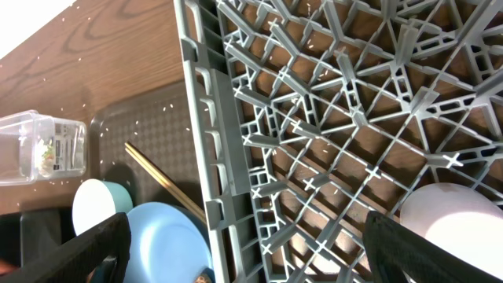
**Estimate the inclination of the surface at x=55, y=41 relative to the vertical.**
90°

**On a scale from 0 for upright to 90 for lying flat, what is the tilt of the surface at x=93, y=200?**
65°

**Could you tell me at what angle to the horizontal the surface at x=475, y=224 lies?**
6°

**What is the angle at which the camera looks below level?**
63°

